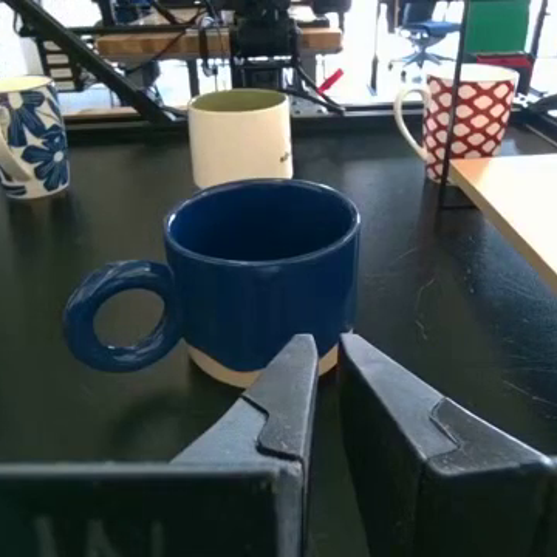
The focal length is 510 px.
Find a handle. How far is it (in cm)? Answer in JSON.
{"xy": [124, 276], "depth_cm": 25.1}
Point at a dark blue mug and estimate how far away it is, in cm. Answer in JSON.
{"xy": [254, 287], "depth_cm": 24.3}
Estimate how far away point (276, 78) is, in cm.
67.0
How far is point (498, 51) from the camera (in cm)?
372.4
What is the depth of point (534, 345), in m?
0.314
